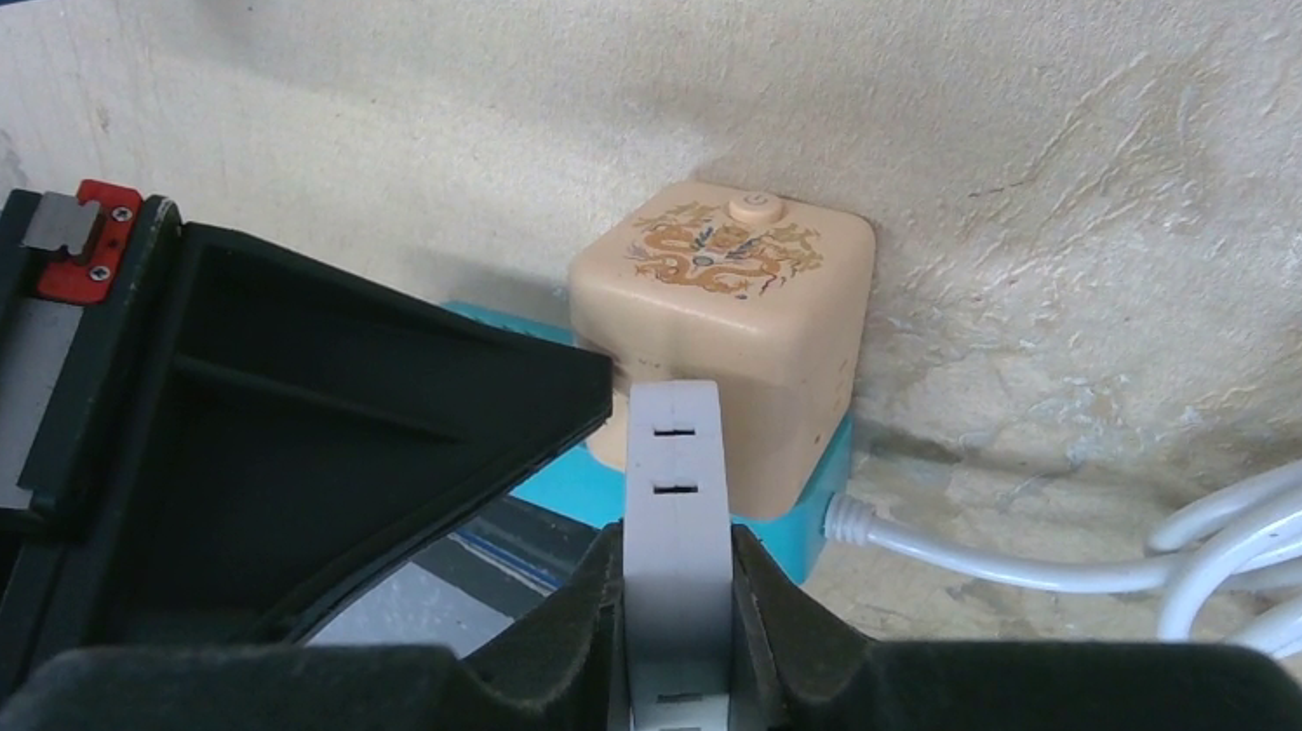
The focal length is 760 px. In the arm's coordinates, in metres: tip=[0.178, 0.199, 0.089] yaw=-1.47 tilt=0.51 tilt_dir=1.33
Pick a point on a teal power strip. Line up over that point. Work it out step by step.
Teal power strip: pixel (577, 488)
Going straight down, the gripper lands at: (735, 458)
Gap right in the image ≈ -0.054 m
Gap up in the image ≈ -0.042 m
Image right, in the arm's axes = (cos(yaw), sin(yaw)) = (cos(-1.47), sin(-1.47)) = (0.101, -0.995)
Image up, in the arm's axes = (-sin(yaw), cos(yaw)) = (0.995, 0.101)
Move = gap right × image right + gap up × image up = -0.054 × (0.101, -0.995) + (-0.042) × (0.995, 0.101) = (-0.047, 0.049) m
Target = tip + move = (0.178, 0.199) + (-0.047, 0.049) = (0.131, 0.248) m
Distance to move = √((-0.047)² + 0.049²) = 0.068 m
Lined up already (within 0.02 m)? 0.068 ≥ 0.02, so no
